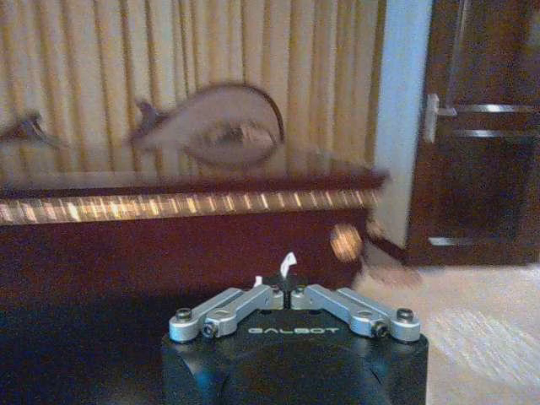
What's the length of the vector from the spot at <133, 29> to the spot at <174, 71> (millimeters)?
346mm

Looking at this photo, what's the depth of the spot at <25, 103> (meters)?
2.094m

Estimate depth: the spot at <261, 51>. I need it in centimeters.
227.4cm

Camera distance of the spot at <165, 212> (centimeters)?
39.9cm

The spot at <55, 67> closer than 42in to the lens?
no

